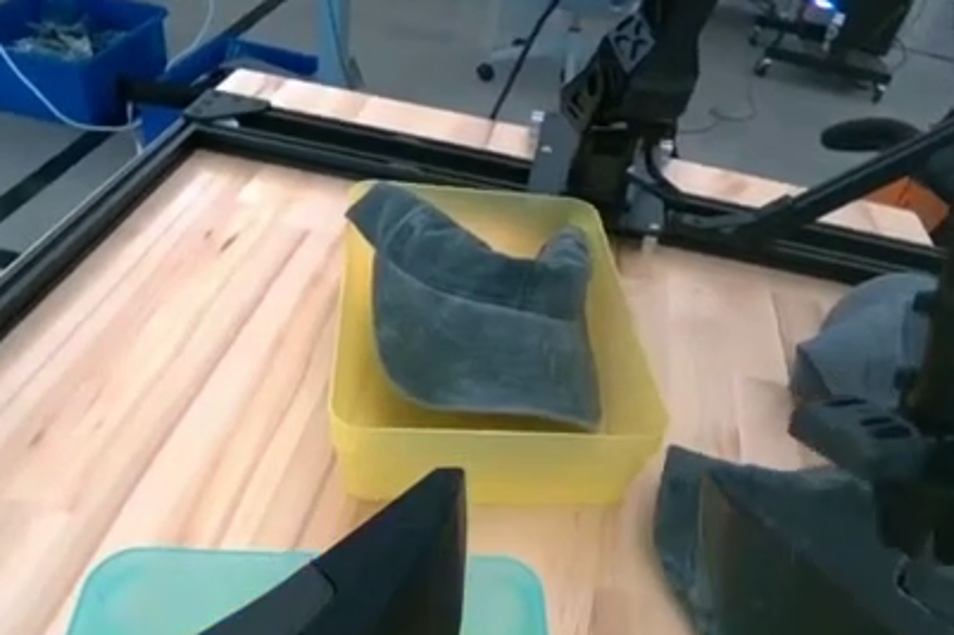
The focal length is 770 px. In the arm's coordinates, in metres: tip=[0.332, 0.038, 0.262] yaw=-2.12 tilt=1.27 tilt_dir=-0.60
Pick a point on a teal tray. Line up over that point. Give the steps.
Teal tray: at (160, 591)
Spot straight below the gripper: below the picture
Error right in the picture ≈ -0.136 m
Error up in the picture ≈ 0.134 m
Picture right, in the arm's axes = (cos(yaw), sin(yaw)) = (cos(-2.12), sin(-2.12)) = (-0.522, -0.853)
Picture up, in the arm's axes = (-sin(yaw), cos(yaw)) = (0.853, -0.522)
Move = error right × picture right + error up × picture up = -0.136 × (-0.522, -0.853) + 0.134 × (0.853, -0.522) = (0.185, 0.046) m
Goal = tip + move = (0.332, 0.038) + (0.185, 0.046) = (0.517, 0.084) m
Length of the move = √(0.185² + 0.046²) = 0.191 m
Already lined up (within 0.02 m)? 0.191 ≥ 0.02, so no
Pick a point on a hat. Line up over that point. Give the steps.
Hat: at (481, 341)
Spot straight below the gripper: below the picture
Error right in the picture ≈ -0.005 m
Error up in the picture ≈ 0.299 m
Picture right, in the arm's axes = (cos(yaw), sin(yaw)) = (cos(-2.12), sin(-2.12)) = (-0.522, -0.853)
Picture up, in the arm's axes = (-sin(yaw), cos(yaw)) = (0.853, -0.522)
Move = error right × picture right + error up × picture up = -0.005 × (-0.522, -0.853) + 0.299 × (0.853, -0.522) = (0.258, -0.152) m
Goal = tip + move = (0.332, 0.038) + (0.258, -0.152) = (0.590, -0.114) m
Length of the move = √(0.258² + (-0.152)²) = 0.299 m
Already lined up (within 0.02 m)? 0.299 ≥ 0.02, so no
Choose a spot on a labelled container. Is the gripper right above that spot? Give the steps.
Labelled container: at (529, 464)
Spot straight below the gripper: below the picture
Error right in the picture ≈ 0.028 m
Error up in the picture ≈ 0.233 m
Picture right, in the arm's axes = (cos(yaw), sin(yaw)) = (cos(-2.12), sin(-2.12)) = (-0.522, -0.853)
Picture up, in the arm's axes = (-sin(yaw), cos(yaw)) = (0.853, -0.522)
Move = error right × picture right + error up × picture up = 0.028 × (-0.522, -0.853) + 0.233 × (0.853, -0.522) = (0.184, -0.146) m
Goal = tip + move = (0.332, 0.038) + (0.184, -0.146) = (0.516, -0.108) m
Length of the move = √(0.184² + (-0.146)²) = 0.235 m
Lined up (within 0.02 m)? 0.235 ≥ 0.02, so no
